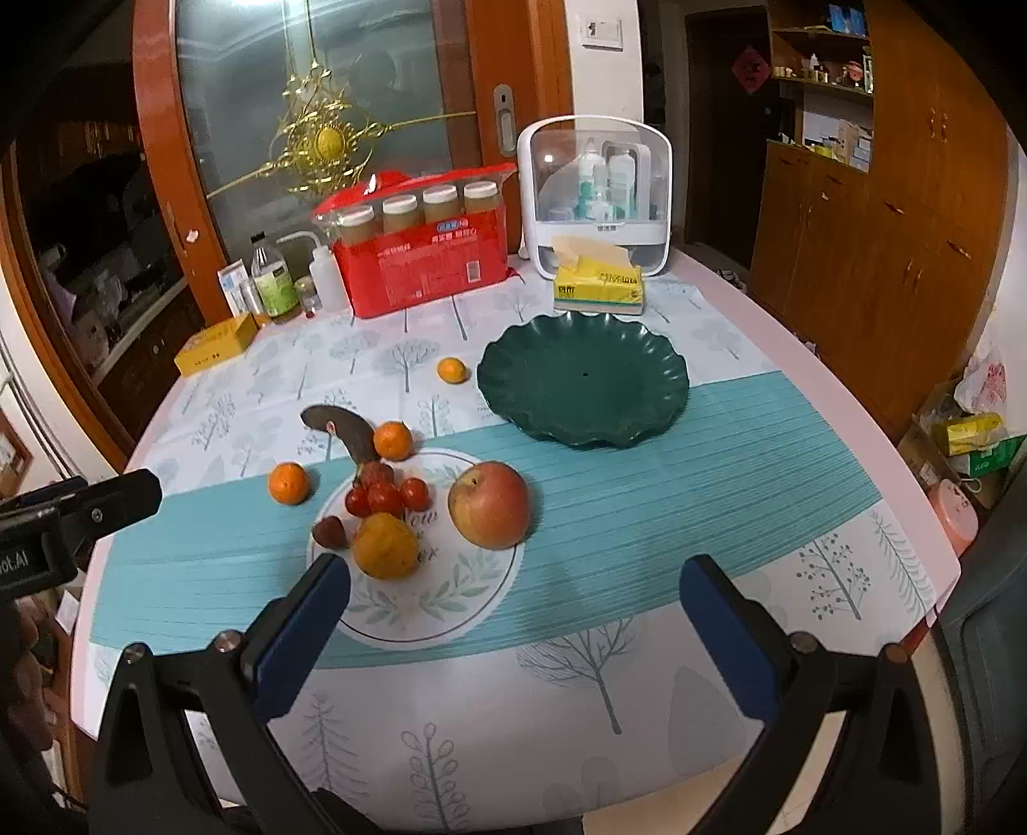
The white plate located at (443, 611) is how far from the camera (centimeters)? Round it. 28 centimeters
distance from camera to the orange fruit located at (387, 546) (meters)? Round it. 0.27 meters
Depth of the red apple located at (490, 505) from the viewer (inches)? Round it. 11 inches
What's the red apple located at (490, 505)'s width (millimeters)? 65 millimeters
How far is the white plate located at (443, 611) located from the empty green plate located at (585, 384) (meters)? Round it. 0.29 meters
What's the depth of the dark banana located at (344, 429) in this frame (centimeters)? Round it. 40 centimeters
